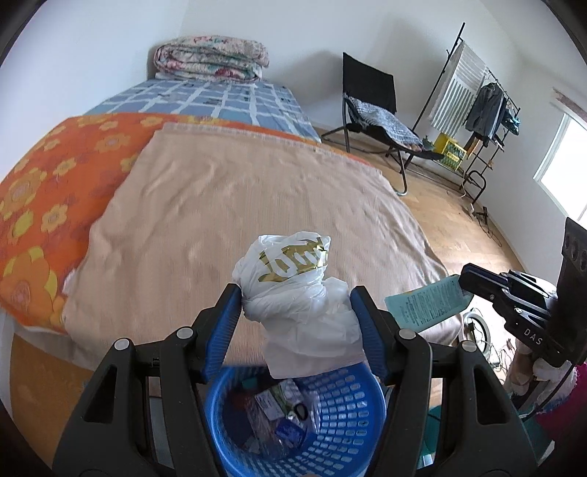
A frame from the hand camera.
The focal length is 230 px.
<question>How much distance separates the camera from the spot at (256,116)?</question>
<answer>0.786 m</answer>
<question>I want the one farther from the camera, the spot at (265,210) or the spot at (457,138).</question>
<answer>the spot at (457,138)</answer>
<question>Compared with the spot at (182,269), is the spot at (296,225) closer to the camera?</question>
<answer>no</answer>
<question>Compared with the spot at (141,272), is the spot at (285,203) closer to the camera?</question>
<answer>no</answer>
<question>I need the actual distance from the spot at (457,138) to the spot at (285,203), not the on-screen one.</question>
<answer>2.500 m</answer>
